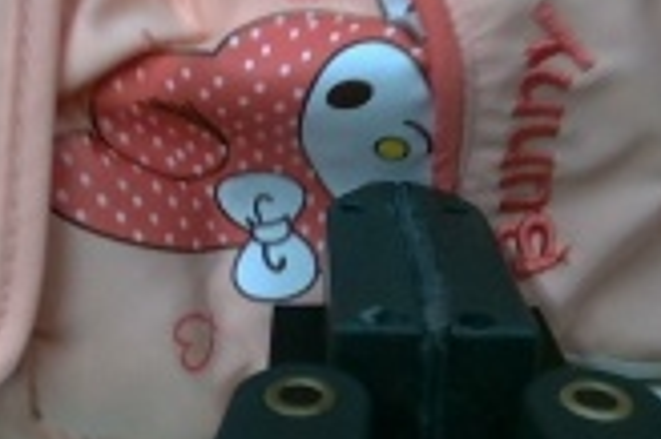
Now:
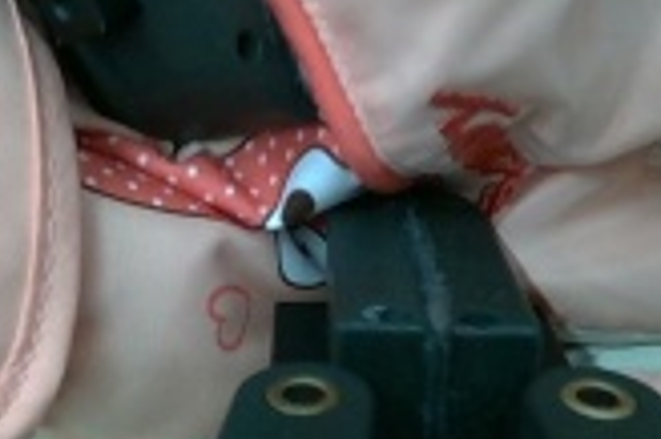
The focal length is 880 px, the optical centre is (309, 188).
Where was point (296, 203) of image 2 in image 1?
moved
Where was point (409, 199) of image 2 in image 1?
moved
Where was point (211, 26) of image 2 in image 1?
moved
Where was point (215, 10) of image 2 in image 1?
moved
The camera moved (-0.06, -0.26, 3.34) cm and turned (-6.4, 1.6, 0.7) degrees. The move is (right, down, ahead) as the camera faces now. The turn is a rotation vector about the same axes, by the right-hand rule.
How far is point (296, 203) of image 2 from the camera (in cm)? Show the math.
Match in image 1: it moved, so can't triangulate
Depth by eye ≈ 8.6 cm
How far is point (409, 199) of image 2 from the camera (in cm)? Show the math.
Match in image 1: it moved, so can't triangulate
Depth by eye ≈ 9.4 cm
